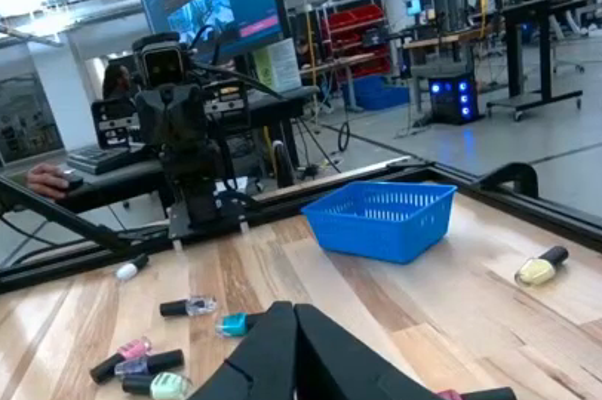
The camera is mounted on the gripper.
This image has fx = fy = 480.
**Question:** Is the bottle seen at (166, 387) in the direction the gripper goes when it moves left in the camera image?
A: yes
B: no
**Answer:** A

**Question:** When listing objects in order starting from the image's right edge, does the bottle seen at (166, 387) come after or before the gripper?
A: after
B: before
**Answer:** A

